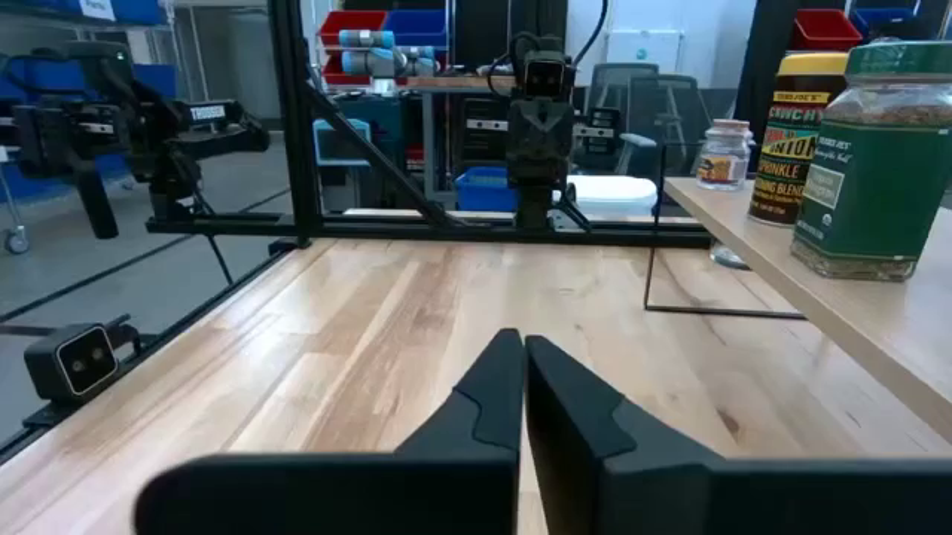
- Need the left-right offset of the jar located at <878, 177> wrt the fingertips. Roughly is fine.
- 17cm right
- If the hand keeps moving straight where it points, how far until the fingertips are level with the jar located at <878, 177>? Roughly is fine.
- 12cm
